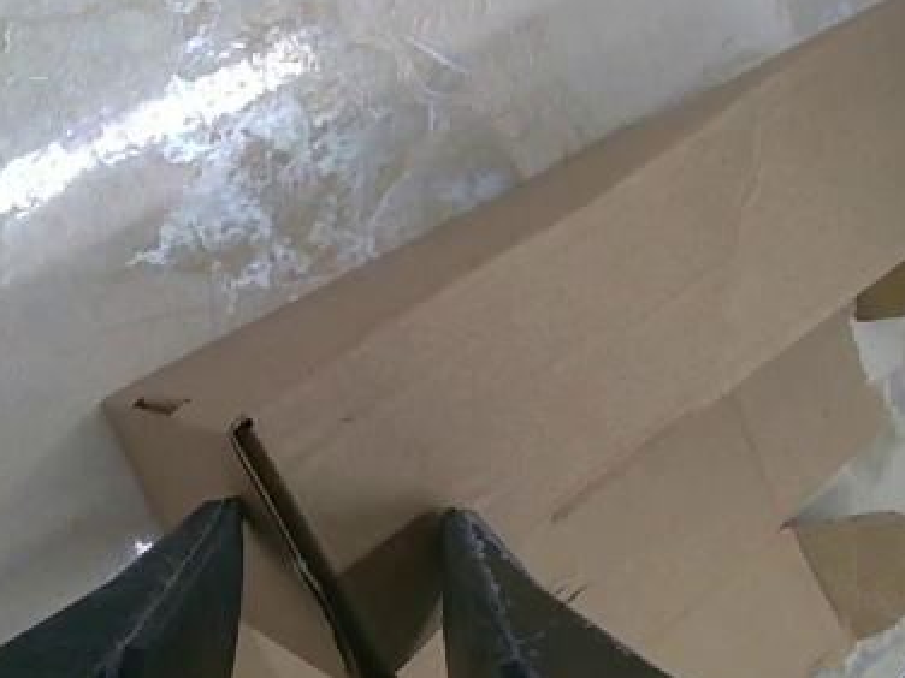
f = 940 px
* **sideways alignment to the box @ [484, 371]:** right by 2.3 cm
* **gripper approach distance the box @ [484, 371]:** 1.7 cm
